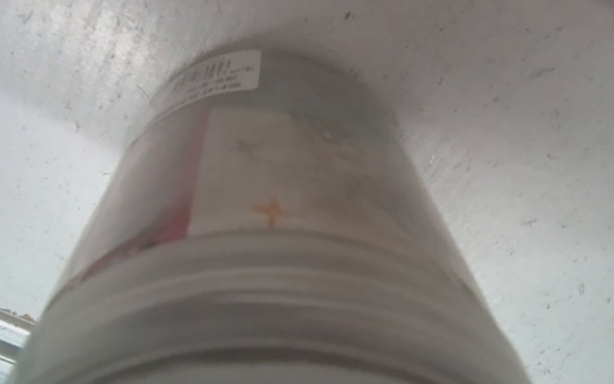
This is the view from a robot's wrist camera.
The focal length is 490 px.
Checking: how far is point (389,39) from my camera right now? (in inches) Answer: About 5.1 inches.
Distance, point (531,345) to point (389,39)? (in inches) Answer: About 5.0 inches.
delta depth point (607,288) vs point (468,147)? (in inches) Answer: About 1.5 inches.
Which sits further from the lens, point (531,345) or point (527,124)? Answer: Point (531,345).
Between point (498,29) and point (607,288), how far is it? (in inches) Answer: About 4.0 inches.
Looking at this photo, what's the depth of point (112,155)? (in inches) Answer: About 5.3 inches.
